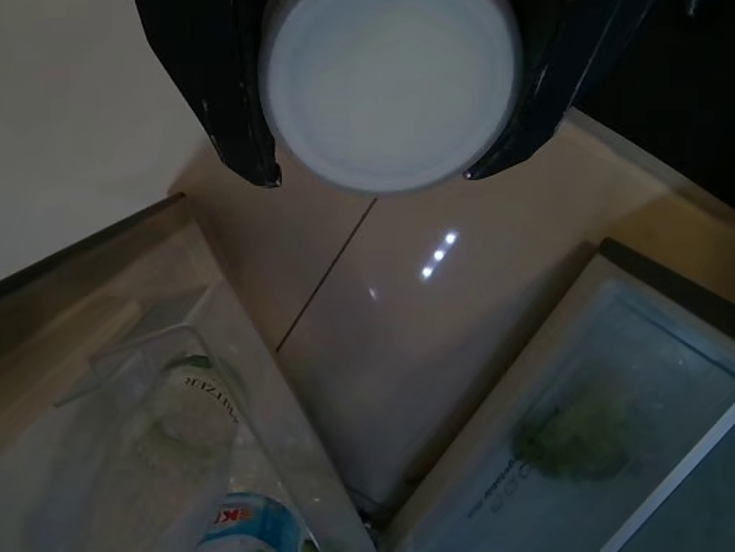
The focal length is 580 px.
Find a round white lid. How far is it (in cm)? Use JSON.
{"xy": [390, 60], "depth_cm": 7.3}
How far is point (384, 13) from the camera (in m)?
0.069
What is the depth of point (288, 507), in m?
0.408
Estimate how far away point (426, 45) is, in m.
0.071
